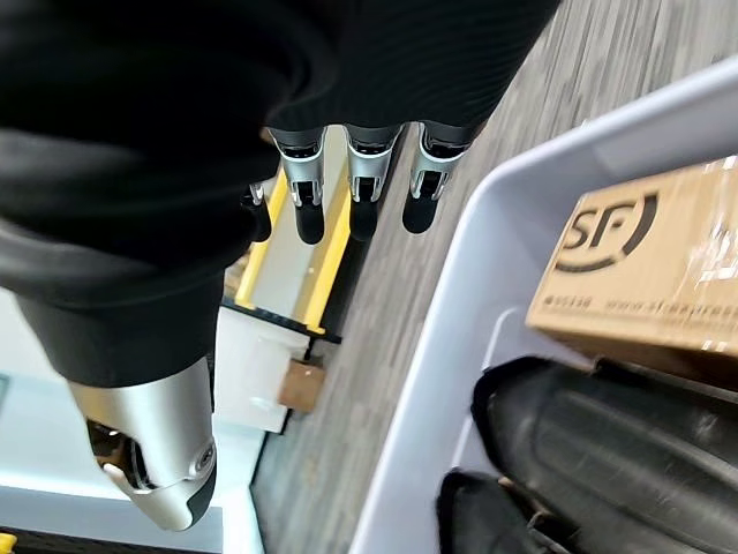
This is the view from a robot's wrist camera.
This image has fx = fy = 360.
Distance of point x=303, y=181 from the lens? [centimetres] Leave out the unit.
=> 15.5
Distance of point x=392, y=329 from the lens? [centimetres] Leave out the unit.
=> 122.6
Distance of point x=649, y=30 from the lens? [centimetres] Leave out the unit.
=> 80.3
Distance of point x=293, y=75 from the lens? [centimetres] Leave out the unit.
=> 5.6
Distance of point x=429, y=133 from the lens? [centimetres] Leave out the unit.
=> 11.7
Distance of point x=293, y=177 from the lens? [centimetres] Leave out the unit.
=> 15.3
